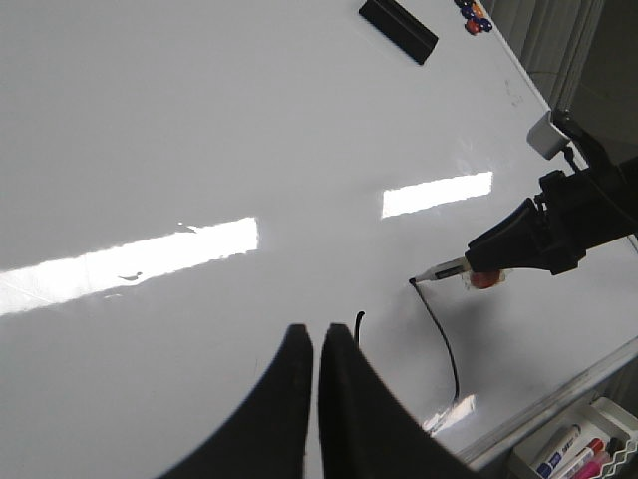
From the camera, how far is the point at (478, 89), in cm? About 78 cm from the camera.
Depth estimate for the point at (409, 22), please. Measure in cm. 72 cm or so.
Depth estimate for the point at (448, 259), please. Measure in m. Its depth is about 0.54 m.
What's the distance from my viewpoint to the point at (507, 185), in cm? The depth is 68 cm.
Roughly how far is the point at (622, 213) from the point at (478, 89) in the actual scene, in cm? Straight line: 44 cm.
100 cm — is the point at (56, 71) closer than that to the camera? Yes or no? Yes.
